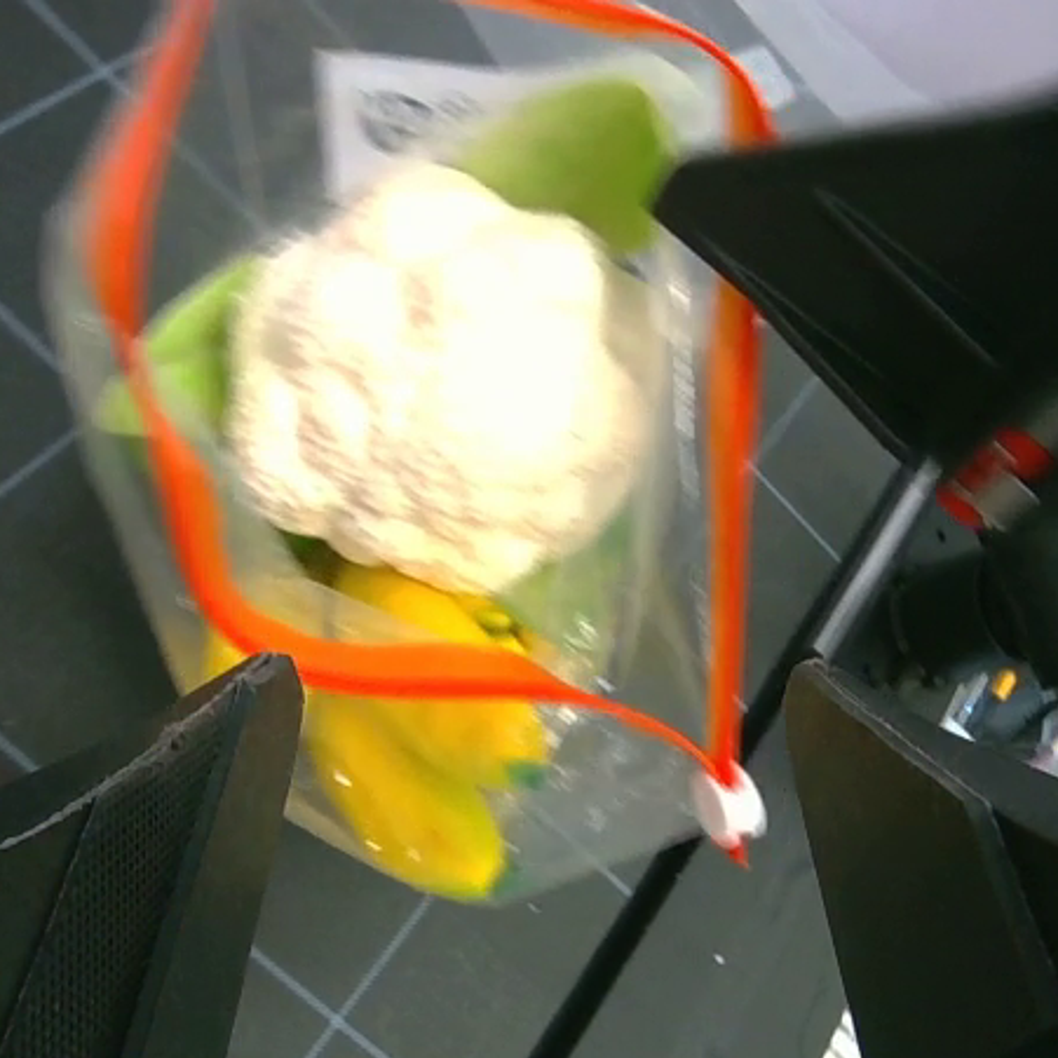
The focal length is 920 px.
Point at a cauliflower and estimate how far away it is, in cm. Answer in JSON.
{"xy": [437, 411], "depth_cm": 20.3}
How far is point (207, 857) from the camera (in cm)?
10.9
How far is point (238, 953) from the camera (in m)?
0.120
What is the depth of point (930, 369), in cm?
17.1
